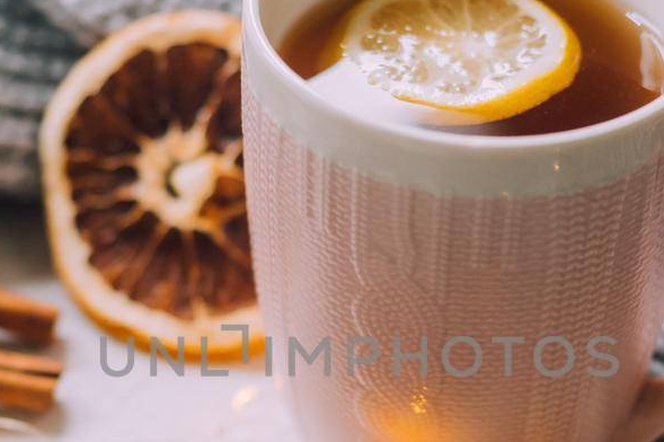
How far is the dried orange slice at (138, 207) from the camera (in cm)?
46.5
